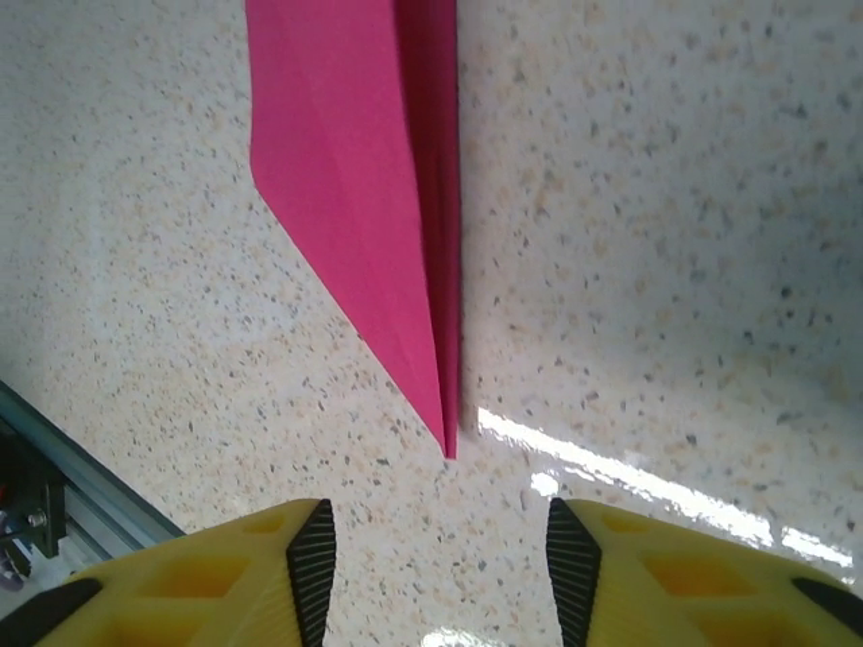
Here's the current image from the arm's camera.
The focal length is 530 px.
(1) Distance the end effector must still advance to draw even with the paper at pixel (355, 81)?
Solution: roughly 4.5 inches
(2) How far is the paper laterally from where the fingertips are?
Solution: left: 1.0 inches
